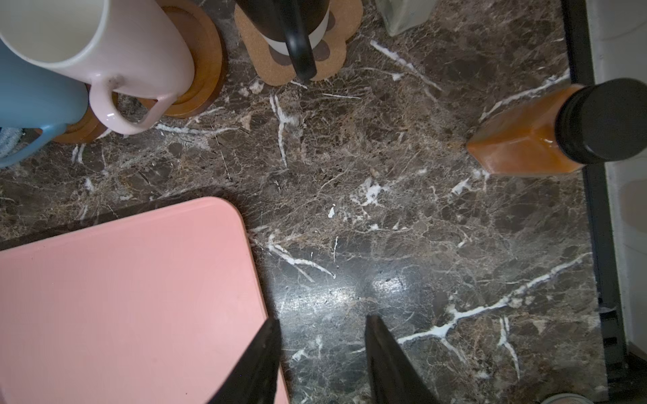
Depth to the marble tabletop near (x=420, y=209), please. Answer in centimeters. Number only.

23.9

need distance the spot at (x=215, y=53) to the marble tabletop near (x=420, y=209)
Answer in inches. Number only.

10.1

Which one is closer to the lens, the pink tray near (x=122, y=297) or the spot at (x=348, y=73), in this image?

spot at (x=348, y=73)

